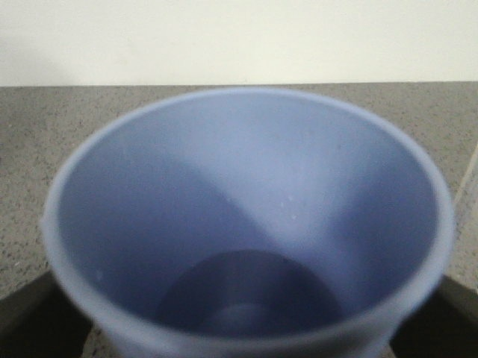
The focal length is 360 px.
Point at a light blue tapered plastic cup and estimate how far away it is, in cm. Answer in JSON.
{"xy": [252, 221], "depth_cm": 13.1}
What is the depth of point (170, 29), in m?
0.355
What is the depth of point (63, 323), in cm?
8.0
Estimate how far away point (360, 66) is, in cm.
37.2
